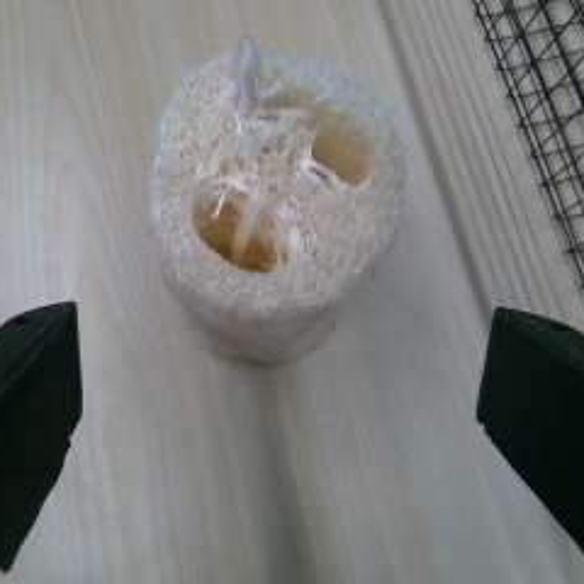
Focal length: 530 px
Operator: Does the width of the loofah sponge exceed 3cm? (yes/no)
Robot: Yes
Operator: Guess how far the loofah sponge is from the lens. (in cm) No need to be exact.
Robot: Roughly 12cm.
